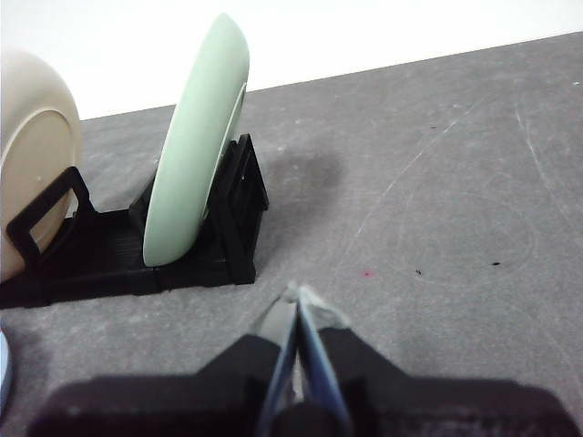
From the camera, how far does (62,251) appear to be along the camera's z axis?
0.38 m

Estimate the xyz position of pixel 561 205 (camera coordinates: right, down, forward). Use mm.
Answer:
(208, -9, 327)

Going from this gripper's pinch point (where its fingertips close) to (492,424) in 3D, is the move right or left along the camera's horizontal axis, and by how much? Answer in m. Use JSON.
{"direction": "right", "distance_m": 0.025}

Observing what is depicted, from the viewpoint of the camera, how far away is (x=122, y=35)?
733 millimetres

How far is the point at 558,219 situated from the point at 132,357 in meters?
0.33

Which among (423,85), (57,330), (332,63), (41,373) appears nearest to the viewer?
(41,373)

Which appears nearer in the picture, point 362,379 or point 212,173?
point 362,379

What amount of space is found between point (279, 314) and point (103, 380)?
0.06 metres

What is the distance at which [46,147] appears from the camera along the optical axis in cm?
34.9

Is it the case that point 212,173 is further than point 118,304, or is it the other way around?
point 118,304

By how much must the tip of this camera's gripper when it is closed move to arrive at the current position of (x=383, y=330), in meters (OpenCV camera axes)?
(0.054, 0.046, 0.129)

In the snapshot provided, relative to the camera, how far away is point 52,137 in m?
0.35

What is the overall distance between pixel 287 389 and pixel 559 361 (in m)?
0.19

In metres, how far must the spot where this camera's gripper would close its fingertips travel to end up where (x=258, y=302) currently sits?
0.18

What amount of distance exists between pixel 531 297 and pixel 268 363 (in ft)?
0.77

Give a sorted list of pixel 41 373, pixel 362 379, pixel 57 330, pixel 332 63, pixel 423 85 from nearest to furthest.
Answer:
pixel 362 379 < pixel 41 373 < pixel 57 330 < pixel 423 85 < pixel 332 63

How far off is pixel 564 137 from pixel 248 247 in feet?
1.08

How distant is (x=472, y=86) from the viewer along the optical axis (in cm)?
56.5

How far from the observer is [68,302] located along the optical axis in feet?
1.15

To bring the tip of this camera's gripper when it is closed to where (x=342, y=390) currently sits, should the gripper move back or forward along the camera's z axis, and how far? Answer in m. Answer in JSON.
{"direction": "back", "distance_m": 0.061}

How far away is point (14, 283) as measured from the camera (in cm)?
34.3

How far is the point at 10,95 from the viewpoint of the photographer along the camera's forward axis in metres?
0.29

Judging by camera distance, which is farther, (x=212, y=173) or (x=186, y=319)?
(x=186, y=319)

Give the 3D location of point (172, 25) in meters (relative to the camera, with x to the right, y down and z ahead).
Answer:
(-0.219, -0.334, 0.716)

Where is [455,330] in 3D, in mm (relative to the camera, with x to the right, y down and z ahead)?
(96, 69, 252)

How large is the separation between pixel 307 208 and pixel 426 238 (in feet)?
0.40

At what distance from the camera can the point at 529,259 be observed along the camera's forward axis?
0.29 m
